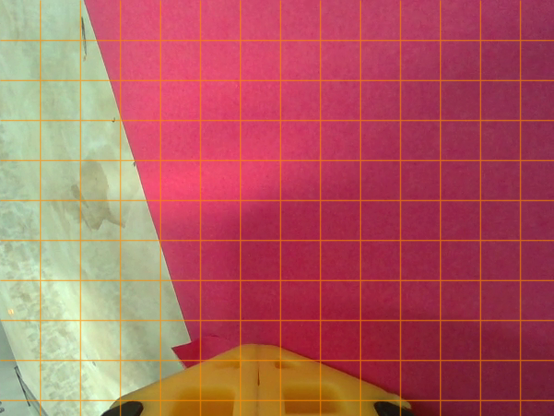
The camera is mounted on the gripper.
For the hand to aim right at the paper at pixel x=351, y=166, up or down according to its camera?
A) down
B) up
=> B)
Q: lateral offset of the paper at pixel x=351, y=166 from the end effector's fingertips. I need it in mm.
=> right 14 mm
